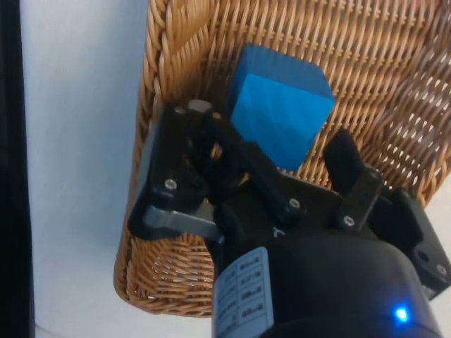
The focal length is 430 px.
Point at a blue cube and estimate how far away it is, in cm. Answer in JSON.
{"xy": [280, 105], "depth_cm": 22.6}
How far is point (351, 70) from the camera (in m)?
0.27
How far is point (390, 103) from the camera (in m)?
0.28
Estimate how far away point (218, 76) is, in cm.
27.4
